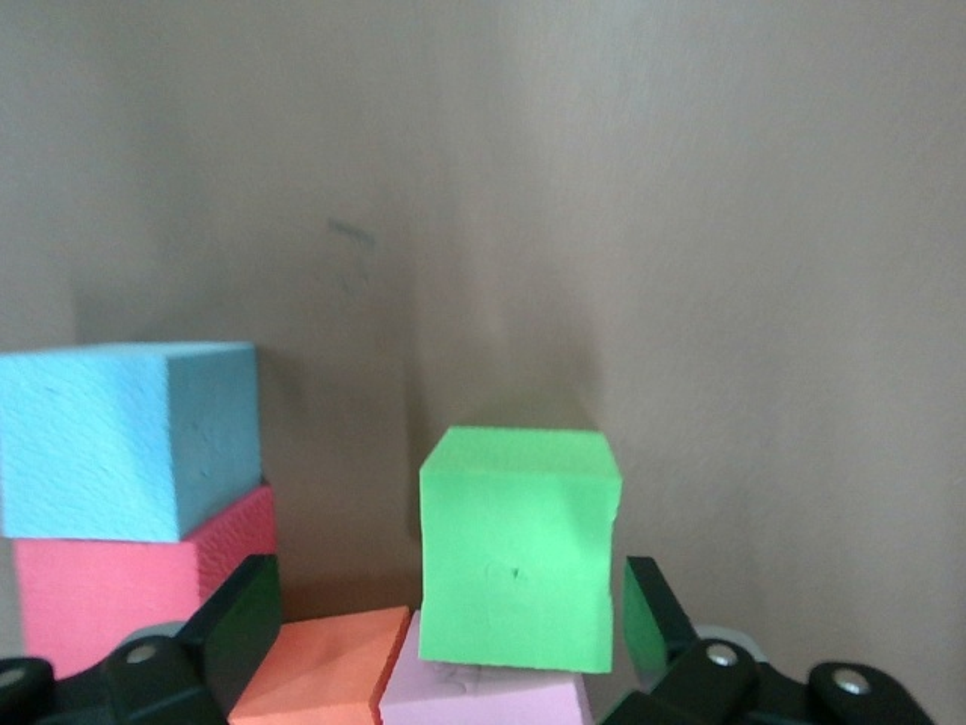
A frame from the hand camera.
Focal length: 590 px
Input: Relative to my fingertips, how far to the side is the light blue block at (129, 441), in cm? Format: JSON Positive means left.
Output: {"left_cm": 10.2}
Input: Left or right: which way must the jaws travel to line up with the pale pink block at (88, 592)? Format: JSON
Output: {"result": "left"}
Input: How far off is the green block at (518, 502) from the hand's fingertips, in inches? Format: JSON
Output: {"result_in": 1.4}
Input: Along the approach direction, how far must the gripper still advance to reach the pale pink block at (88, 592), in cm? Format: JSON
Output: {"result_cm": 2.6}
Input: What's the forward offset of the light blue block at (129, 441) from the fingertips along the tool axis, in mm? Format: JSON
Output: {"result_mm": 21}
